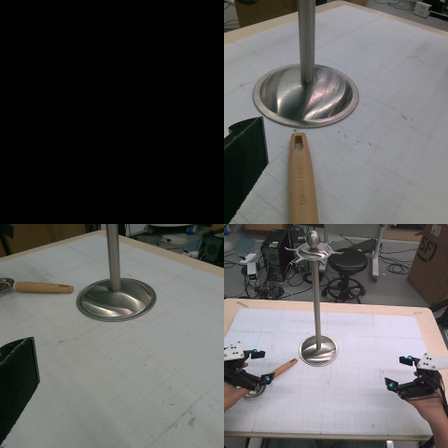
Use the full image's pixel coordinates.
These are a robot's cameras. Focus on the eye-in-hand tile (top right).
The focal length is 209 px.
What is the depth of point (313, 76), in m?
0.296
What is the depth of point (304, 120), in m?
0.255
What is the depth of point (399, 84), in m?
0.346
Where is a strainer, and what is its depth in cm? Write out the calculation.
Location: (303, 185)
Edge pixels: (288, 182), (313, 181)
Apparent span = sqrt((313 - 288)^2 + (182 - 181)^2) = 25 px
Physical span: about 2.2 cm
Distance = focal length * physical span / apparent span = 209 * 2.2 / 25 = 18.4 cm
